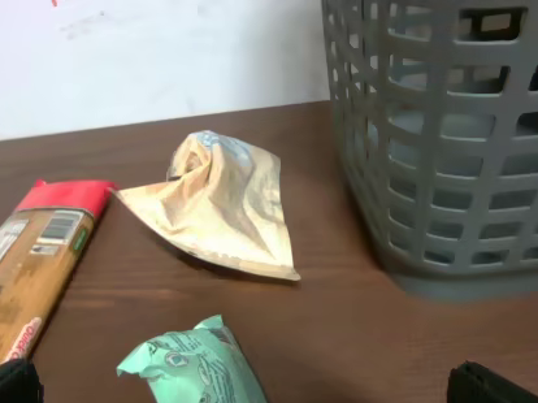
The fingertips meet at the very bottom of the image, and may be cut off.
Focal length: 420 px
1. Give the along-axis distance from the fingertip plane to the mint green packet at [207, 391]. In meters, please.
0.087 meters.
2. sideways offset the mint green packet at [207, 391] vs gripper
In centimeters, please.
Left by 1.7 centimeters.
